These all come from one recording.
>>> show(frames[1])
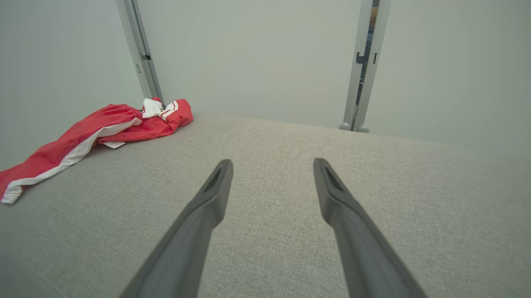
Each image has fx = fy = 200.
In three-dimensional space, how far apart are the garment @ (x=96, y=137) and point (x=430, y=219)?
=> My estimate is 0.574 m.
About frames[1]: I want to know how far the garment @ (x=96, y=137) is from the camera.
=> Roughly 0.401 m.
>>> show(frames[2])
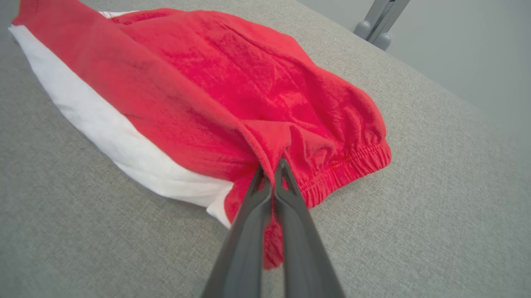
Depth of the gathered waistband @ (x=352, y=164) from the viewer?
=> It's 0.146 m away.
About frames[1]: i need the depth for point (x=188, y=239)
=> Depth: 0.066 m.
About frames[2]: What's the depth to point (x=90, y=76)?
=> Somewhere near 0.141 m.
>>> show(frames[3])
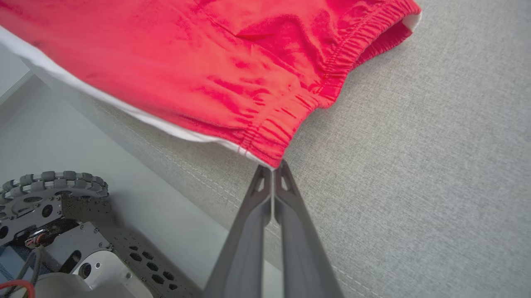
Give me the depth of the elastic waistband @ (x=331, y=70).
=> 0.145 m.
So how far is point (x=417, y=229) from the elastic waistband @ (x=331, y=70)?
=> approx 0.128 m
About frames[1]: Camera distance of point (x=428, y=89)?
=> That's 0.665 m.
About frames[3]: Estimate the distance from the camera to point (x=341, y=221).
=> Point (x=341, y=221) sits about 0.152 m away.
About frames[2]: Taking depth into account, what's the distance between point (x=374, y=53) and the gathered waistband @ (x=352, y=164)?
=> It's about 0.235 m.
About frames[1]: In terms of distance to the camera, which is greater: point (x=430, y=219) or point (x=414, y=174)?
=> Point (x=414, y=174), I'd say.
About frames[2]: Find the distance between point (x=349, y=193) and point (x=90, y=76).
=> About 0.219 m.
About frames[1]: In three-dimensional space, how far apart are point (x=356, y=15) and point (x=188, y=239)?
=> It's about 0.817 m.
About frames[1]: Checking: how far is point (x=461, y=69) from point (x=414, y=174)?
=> Close to 0.545 m.
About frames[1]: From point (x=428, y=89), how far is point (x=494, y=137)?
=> Straight line: 0.266 m.
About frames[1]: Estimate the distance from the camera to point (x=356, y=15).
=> Its depth is about 0.654 m.
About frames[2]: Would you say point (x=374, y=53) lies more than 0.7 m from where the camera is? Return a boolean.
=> False
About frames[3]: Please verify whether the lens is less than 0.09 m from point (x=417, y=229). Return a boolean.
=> False
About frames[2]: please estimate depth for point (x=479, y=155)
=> 0.232 m from the camera.
